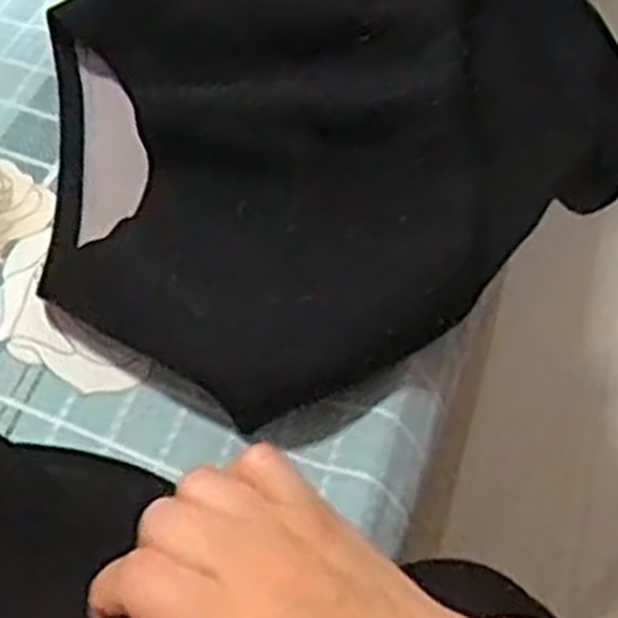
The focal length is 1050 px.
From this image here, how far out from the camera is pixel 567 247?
3.916 feet

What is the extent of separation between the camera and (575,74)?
605mm

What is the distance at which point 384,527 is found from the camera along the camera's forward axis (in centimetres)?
48.3

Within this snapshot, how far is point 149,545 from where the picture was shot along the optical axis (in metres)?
0.353

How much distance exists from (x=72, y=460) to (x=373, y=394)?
148 mm

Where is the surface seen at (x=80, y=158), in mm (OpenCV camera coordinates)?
(-125, -82, 558)

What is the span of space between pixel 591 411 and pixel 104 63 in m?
0.706

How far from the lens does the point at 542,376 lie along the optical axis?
1131 millimetres

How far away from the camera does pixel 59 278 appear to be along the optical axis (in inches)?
19.71

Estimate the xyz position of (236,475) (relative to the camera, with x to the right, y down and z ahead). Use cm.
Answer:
(-2.6, 5.9, 37.7)

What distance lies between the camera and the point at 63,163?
21.81 inches

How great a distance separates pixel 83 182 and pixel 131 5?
0.125 metres

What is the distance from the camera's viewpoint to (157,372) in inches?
19.08

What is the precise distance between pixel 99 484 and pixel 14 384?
0.067m

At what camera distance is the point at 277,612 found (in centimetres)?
33.8

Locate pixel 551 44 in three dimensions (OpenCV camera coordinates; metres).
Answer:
(0.136, -0.151, 0.605)
